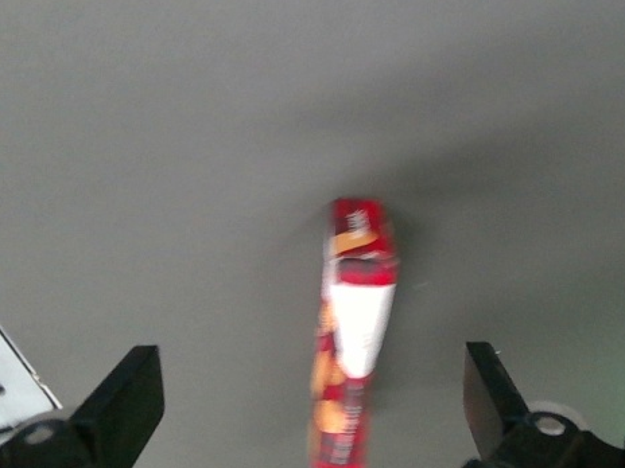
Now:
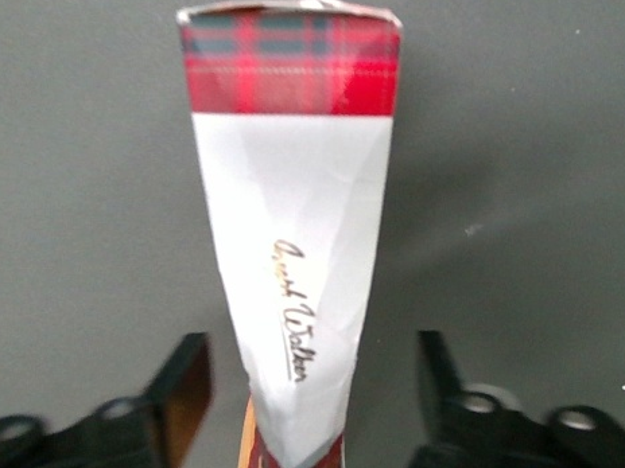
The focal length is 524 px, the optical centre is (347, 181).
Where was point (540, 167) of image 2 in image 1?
[448, 260]
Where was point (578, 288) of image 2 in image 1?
[464, 309]
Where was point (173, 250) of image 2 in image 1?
[283, 288]
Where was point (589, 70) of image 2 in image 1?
[469, 223]
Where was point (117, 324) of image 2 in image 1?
[255, 318]
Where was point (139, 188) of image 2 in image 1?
[271, 262]
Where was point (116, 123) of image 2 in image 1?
[264, 236]
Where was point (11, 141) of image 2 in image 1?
[217, 241]
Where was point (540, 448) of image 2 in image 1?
on the gripper
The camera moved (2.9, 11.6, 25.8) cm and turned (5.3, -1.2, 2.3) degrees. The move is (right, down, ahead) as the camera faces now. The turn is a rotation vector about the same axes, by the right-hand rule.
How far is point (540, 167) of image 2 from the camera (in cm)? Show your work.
In image 1: (448, 260)
Lens distortion: small
Without the rotation = (448, 260) rotated by (-5.3, 1.2, -2.3) degrees = (466, 306)
Disparity in y = 306 − 167 = 139 px
Pixels from centre = 306 − 181 = 125 px
Depth = (focal length × move down − pixels from centre × move ahead) ÷ disparity = (524 × 11.6 − 125 × 25.8) ÷ 139 = (6078.4 − 3225) ÷ 139 = 2853.4 ÷ 139 = 20.5 cm
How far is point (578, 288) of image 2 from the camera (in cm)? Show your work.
In image 1: (464, 309)
Lens distortion: small
Without the rotation = (464, 309) rotated by (-5.3, 1.2, -2.3) degrees = (485, 357)
Disparity in x = 485 − 578 = -93 px
Pixels from centre = 485 − 347 = 138 px
Depth = (focal length × move right − pixels from centre × move ahead) ÷ disparity = (524 × 2.9 − 138 × 25.8) ÷ (-93) = (1519.6 − 3560.4) ÷ (-93) = -2040.8 ÷ (-93) = 21.9 cm
